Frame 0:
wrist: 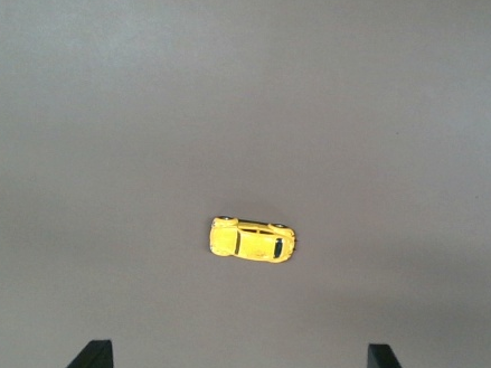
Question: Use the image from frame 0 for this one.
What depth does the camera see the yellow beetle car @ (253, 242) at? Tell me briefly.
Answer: That's 52.7 centimetres.

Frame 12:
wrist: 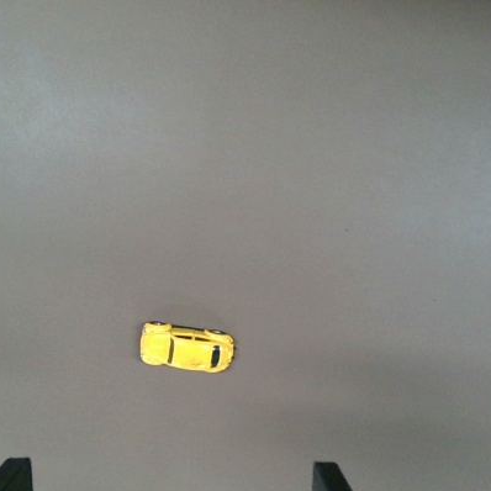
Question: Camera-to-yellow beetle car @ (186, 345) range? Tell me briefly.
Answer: Depth: 52.7 centimetres.

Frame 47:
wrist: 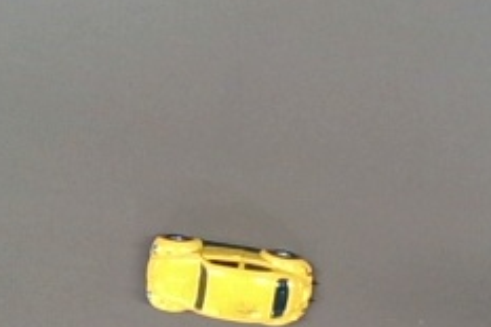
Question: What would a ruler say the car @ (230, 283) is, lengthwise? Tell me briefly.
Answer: 10.8 centimetres or so.

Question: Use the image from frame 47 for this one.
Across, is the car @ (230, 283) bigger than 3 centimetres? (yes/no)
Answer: Yes

